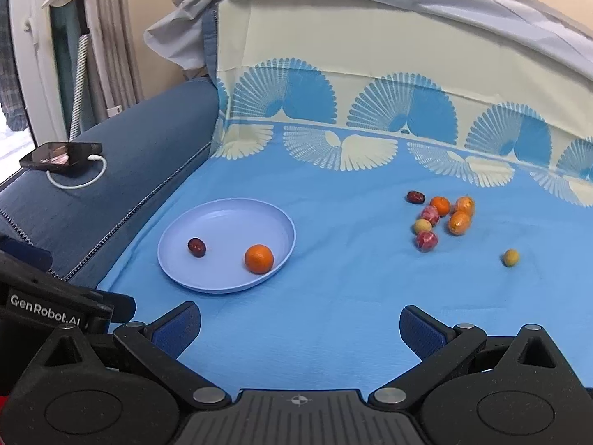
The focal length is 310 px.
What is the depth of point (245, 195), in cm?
55.6
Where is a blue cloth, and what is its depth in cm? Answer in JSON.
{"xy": [322, 324], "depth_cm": 33.9}
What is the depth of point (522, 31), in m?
0.48
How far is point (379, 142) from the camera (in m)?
0.69
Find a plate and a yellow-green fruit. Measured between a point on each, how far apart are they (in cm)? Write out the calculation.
Plate: pixel (228, 226), depth ~ 47.3 cm
Yellow-green fruit: pixel (511, 256), depth ~ 38.4 cm
Offset in the image plane ~ 43.4 cm
Depth offset = 47.3 - 38.4 = 8.9 cm
Distance = sqrt(offset in the image plane**2 + depth offset**2) = sqrt(43.4**2 + 8.9**2) = 44.3 cm
